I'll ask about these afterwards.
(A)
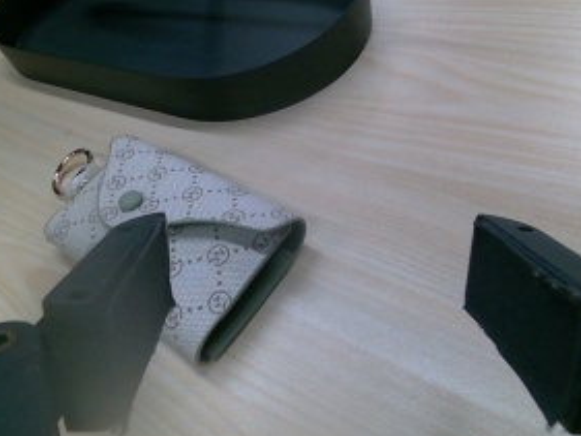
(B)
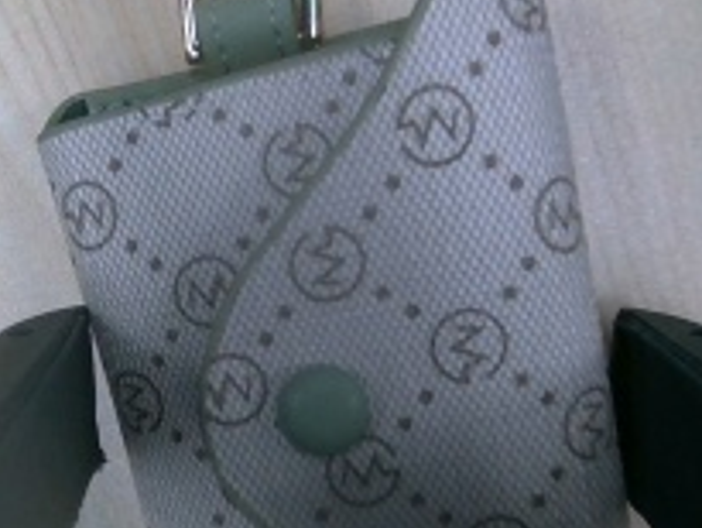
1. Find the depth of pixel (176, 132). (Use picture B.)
88 millimeters
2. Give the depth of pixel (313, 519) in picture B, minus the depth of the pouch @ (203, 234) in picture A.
-86 millimeters
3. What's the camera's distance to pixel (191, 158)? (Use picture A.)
231 millimeters
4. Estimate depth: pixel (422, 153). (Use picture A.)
201 millimeters
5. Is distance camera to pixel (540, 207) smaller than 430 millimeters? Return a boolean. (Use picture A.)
True
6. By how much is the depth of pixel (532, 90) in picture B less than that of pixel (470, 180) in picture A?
104 millimeters
